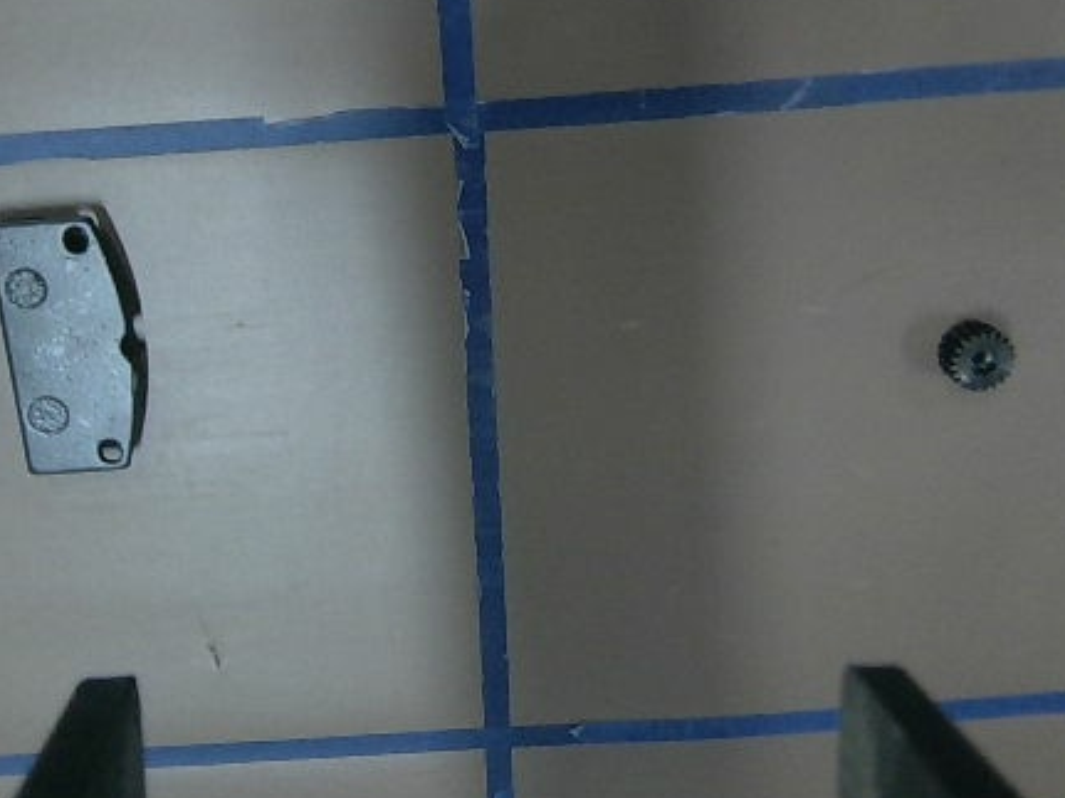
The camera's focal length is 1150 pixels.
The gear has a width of 2.5 cm.
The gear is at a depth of 37.5 cm.
